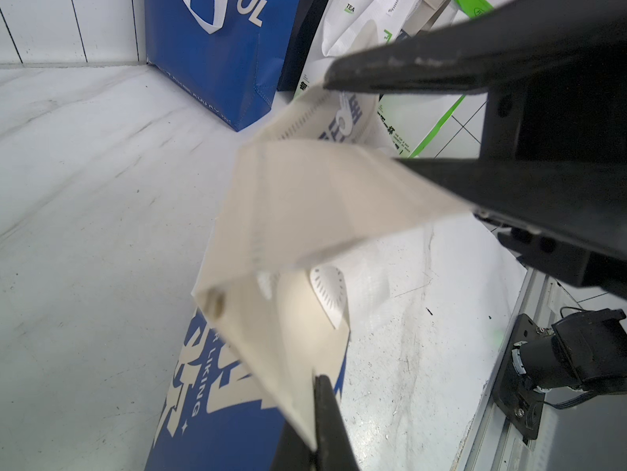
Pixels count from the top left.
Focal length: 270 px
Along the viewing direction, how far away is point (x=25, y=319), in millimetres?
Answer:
215 millimetres
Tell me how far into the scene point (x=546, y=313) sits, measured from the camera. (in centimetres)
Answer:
55.0 centimetres
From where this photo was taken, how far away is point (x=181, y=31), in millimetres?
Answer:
376 millimetres
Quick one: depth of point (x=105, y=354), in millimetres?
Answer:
226 millimetres
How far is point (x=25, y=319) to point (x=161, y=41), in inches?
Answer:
15.2 inches
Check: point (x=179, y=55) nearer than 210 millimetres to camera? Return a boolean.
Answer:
false
